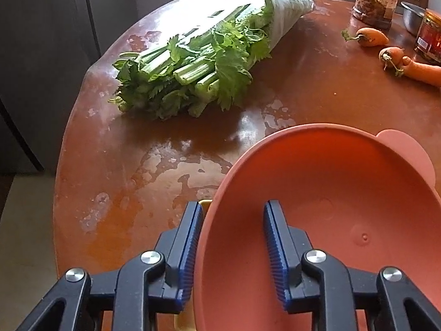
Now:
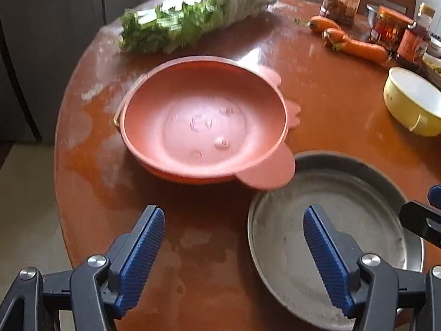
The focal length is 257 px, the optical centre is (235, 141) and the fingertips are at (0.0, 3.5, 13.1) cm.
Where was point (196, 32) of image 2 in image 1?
[242, 82]
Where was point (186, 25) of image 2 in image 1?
[225, 73]
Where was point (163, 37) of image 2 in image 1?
[188, 93]
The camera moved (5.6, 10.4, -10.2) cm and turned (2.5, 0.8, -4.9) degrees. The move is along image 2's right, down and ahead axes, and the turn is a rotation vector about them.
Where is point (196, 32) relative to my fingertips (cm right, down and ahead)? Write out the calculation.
Match in image 1: (242, 82)
Lens distortion: too large to triangulate
Estimated depth ≈ 30.7 cm
Right of the camera ≈ -5.0 cm
Down from the camera ≈ -14.1 cm
From the fingertips = (right, down, depth) - fingertips = (-5.0, -14.1, 30.7) - (0.0, 3.5, 13.1) = (-5.0, -17.6, 17.6) cm
Between the fingers? no
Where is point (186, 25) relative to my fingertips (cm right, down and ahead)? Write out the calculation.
Match in image 1: (225, 73)
Lens distortion: too large to triangulate
Estimated depth ≈ 29.6 cm
Right of the camera ≈ -6.2 cm
Down from the camera ≈ -14.7 cm
From the fingertips = (right, down, depth) - fingertips = (-6.2, -14.7, 29.6) - (0.0, 3.5, 13.1) = (-6.2, -18.2, 16.5) cm
Between the fingers? no
